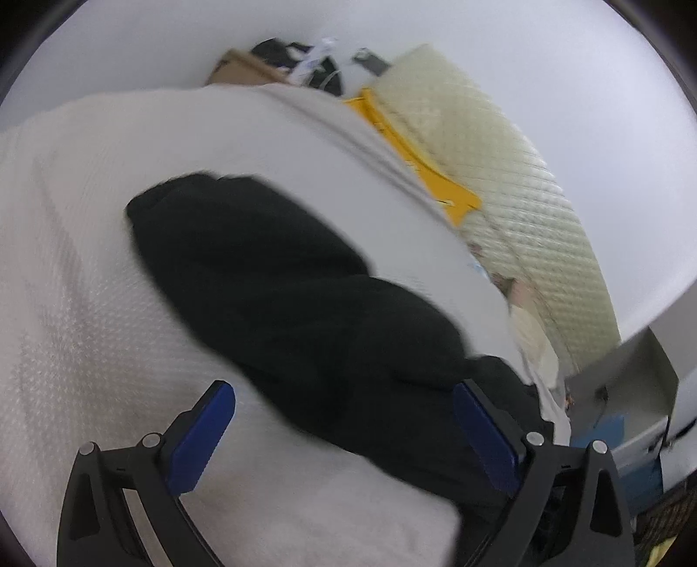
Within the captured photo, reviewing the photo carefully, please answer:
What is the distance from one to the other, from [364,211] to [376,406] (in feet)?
1.110

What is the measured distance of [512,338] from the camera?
625 mm

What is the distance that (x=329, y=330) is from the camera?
0.556 ft

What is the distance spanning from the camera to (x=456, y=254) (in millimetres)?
645

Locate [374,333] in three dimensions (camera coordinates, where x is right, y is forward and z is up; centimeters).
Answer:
(1.9, 17.5, -1.9)

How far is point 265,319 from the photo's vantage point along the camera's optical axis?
0.158 metres

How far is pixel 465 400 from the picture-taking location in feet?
0.313

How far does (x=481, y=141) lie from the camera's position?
78.2cm

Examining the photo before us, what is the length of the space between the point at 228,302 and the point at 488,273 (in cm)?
112.3

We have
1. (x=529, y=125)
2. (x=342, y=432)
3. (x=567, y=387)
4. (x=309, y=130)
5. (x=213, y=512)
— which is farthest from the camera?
(x=567, y=387)

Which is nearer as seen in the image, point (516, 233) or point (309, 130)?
point (309, 130)

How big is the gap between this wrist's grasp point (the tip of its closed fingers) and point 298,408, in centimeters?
5.5

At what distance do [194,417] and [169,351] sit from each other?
7.9 cm

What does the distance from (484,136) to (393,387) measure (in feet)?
3.403

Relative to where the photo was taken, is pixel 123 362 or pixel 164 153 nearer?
pixel 123 362

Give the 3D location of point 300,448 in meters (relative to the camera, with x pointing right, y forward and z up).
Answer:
(-0.030, 0.162, -0.098)

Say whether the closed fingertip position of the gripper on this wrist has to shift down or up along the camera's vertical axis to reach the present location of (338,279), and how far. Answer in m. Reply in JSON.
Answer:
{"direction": "up", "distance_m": 0.052}

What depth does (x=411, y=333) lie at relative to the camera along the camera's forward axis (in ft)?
0.591

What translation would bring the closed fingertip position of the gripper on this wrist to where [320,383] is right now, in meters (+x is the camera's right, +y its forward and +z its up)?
(-0.015, 0.033, -0.016)

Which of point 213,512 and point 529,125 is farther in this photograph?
point 529,125

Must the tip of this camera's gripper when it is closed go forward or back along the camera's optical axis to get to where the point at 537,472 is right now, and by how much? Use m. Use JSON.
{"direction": "back", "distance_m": 0.082}

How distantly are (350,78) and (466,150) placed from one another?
0.609 m

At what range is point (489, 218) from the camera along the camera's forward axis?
36.36 inches

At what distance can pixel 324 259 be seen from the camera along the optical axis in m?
0.193

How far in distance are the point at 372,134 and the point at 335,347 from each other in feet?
2.178

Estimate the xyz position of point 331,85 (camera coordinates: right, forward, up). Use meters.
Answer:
(-0.054, 0.783, 0.842)

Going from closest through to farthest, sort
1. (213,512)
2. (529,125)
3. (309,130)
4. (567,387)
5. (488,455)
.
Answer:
(488,455)
(213,512)
(309,130)
(529,125)
(567,387)
